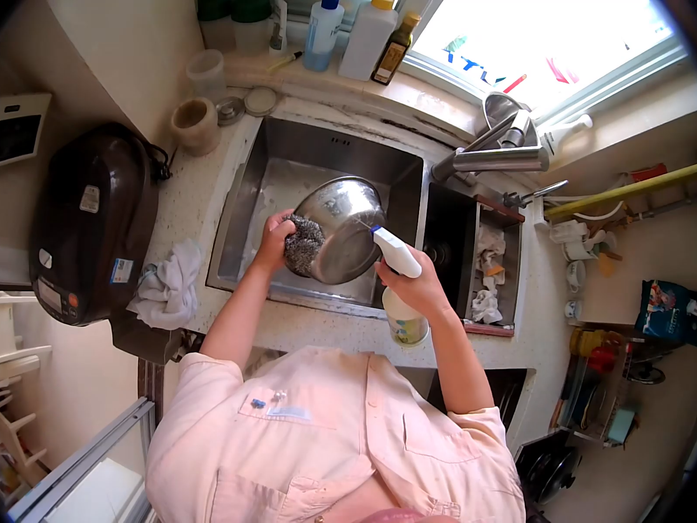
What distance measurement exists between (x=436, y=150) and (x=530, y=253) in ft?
1.430

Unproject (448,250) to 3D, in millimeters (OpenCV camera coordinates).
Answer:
(335, -36, 853)

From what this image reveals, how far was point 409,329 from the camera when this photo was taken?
421mm

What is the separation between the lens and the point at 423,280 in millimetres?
341

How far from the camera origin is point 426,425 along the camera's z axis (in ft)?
0.887

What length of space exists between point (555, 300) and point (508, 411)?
44.4 centimetres

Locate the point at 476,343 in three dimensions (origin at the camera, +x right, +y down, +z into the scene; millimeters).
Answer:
(340, 211, 622)

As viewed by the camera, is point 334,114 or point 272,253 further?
point 334,114

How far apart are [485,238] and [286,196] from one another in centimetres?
58.9

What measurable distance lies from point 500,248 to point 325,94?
644 millimetres

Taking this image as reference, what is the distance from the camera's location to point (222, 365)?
31.8cm

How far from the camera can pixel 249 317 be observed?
0.404 meters

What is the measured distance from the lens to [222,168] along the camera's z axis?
0.514 metres

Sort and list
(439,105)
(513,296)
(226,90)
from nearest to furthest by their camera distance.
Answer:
1. (226,90)
2. (439,105)
3. (513,296)

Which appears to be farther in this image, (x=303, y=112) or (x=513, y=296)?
(x=513, y=296)

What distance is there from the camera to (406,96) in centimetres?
55.7

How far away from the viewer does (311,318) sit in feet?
1.738

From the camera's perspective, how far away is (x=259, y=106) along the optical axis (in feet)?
1.682

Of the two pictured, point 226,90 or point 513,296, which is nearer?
point 226,90

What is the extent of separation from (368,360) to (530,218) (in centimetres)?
70.4

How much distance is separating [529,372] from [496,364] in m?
0.269

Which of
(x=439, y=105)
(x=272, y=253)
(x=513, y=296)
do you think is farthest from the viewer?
(x=513, y=296)

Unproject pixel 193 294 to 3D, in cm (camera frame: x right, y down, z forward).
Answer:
(-30.5, 6.4, 46.2)
